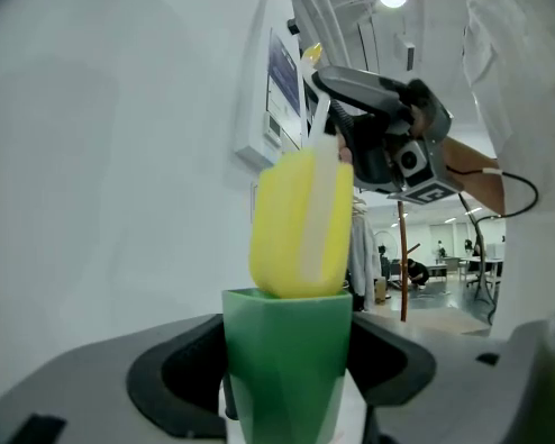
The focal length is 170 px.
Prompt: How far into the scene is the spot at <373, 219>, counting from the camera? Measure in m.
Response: It's about 3.90 meters away.

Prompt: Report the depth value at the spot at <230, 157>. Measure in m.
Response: About 0.41 meters.

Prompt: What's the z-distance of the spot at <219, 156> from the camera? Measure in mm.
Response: The camera is 378 millimeters from the spot at <219, 156>.

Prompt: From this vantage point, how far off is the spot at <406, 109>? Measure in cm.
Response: Its depth is about 13 centimeters.

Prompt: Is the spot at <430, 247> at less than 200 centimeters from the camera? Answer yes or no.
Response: no

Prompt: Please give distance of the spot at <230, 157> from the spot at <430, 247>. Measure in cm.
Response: Close to 525 centimeters.

